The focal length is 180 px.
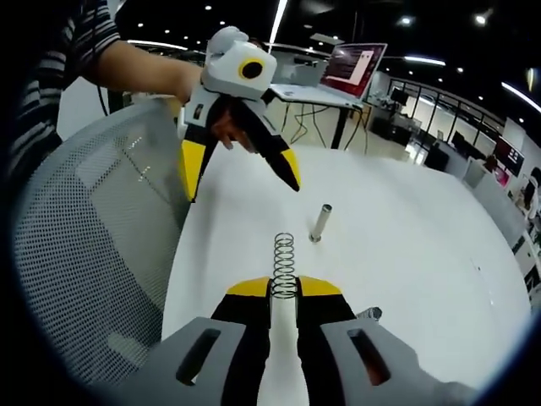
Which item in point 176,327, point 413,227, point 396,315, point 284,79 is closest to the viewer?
point 176,327

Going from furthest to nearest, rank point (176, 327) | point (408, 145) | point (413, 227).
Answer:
1. point (408, 145)
2. point (413, 227)
3. point (176, 327)

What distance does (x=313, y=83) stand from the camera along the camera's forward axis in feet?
14.305

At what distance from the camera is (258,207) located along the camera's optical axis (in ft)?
0.910

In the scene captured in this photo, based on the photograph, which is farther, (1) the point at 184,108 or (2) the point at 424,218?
(2) the point at 424,218

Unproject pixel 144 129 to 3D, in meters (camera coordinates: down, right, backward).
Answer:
(-0.104, -0.195, -0.194)

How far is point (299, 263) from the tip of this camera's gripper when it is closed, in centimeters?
8.6

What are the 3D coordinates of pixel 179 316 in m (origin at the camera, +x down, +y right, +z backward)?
(0.117, -0.098, -0.133)

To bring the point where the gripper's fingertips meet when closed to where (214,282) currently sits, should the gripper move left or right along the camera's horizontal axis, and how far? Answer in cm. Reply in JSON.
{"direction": "left", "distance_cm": 7.3}

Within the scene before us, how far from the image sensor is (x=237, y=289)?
87 mm

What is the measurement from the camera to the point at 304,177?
0.366 metres

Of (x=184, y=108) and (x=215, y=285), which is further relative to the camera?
(x=215, y=285)

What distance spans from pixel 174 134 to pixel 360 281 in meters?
0.363

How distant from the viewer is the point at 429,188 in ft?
1.452

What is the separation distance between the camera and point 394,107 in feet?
11.411

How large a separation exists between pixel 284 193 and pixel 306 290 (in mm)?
236

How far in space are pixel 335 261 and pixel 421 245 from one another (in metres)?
0.193

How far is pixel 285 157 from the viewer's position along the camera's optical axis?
193mm

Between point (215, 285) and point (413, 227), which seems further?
point (413, 227)

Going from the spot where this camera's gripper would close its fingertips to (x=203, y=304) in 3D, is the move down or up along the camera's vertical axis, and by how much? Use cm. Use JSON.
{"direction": "down", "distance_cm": 4.4}

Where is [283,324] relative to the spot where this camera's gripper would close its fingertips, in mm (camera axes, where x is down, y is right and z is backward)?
(60, 2, -21)

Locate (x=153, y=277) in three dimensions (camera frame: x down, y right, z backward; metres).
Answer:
(0.094, -0.152, -0.168)

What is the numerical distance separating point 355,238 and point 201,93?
0.277m

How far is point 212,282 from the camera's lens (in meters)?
0.173

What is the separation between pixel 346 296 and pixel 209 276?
0.157 m

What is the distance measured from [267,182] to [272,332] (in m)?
0.255

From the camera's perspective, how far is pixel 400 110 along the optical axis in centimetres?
344.1
